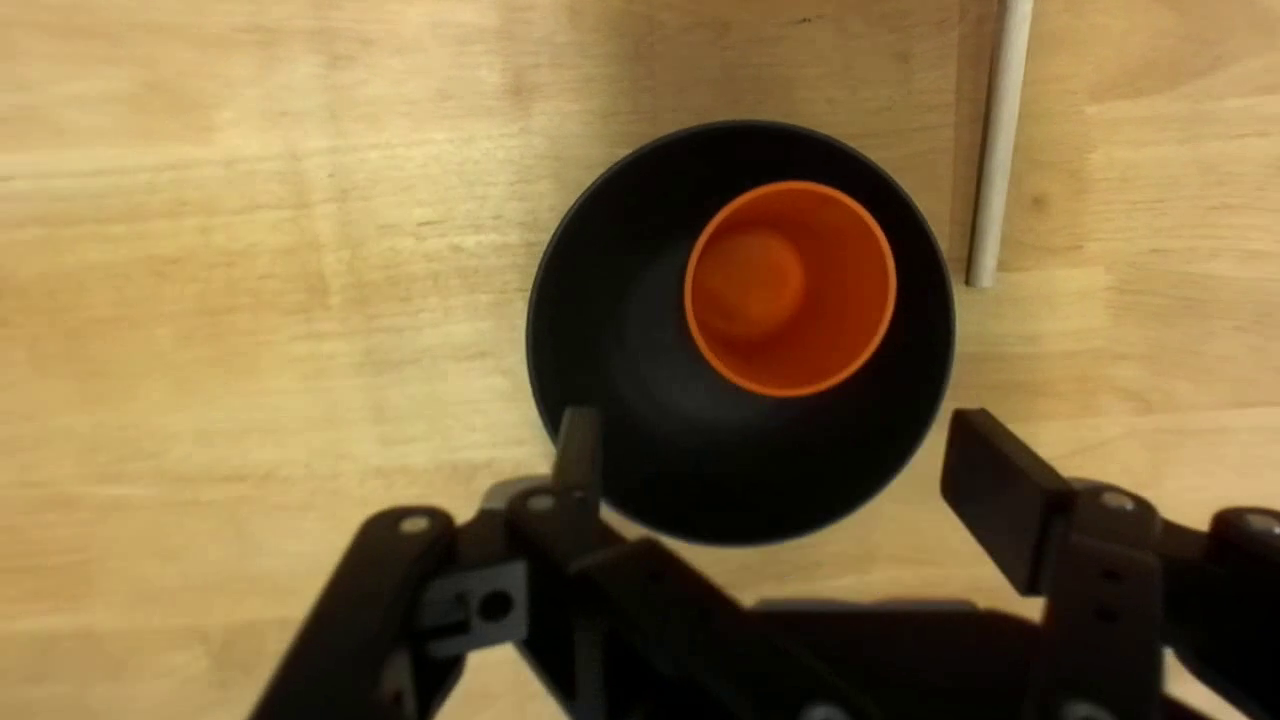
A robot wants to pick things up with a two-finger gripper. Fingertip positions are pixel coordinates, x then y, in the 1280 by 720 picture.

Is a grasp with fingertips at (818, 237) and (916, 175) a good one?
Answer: Yes

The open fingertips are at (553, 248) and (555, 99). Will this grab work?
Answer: No

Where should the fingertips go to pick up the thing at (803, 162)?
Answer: [[778, 384], [906, 474]]

